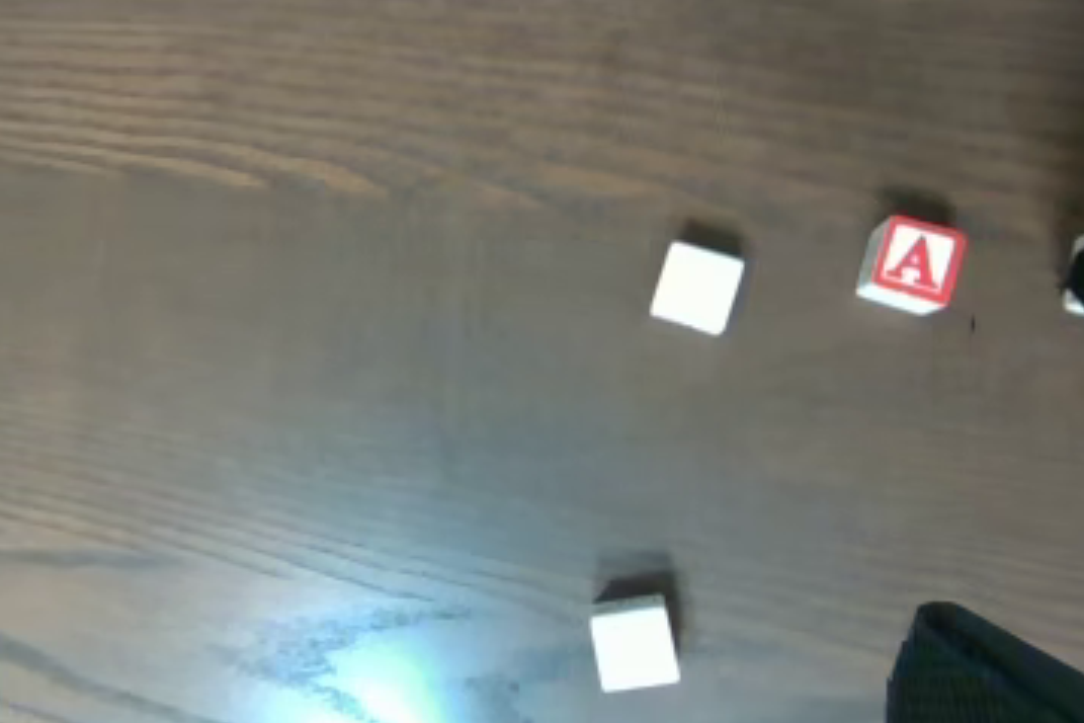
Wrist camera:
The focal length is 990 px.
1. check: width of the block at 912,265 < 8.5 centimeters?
yes
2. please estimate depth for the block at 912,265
It's 38.6 centimeters away.
